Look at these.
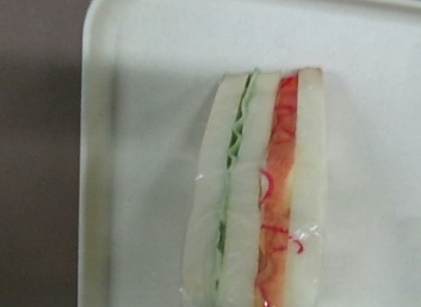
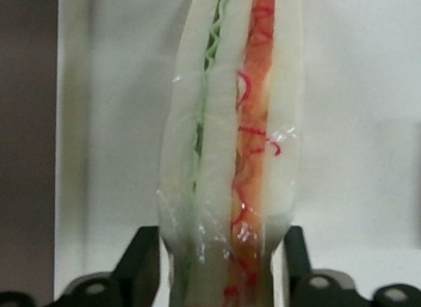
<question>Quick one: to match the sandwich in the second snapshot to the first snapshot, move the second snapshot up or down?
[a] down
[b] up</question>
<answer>[a] down</answer>
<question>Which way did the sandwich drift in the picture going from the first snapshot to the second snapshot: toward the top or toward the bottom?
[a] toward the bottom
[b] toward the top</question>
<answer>[b] toward the top</answer>
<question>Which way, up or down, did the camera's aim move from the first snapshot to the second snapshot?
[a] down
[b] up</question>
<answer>[a] down</answer>
